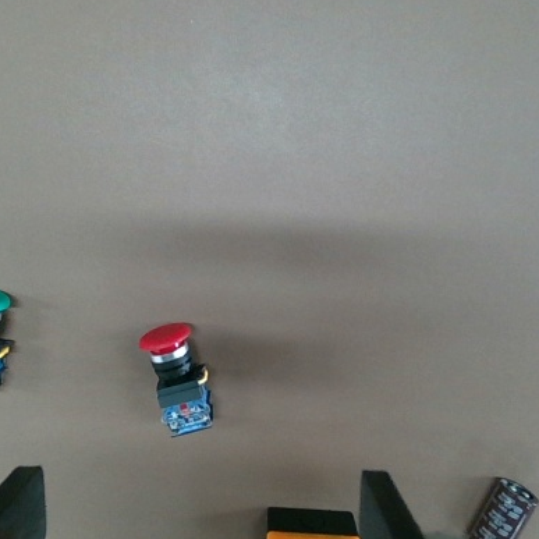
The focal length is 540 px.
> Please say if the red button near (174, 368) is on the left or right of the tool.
Left
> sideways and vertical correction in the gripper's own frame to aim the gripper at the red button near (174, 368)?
Left 0.036 meters, down 0.024 meters
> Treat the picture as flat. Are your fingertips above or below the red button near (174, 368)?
Below
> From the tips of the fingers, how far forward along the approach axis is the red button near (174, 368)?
0.221 meters
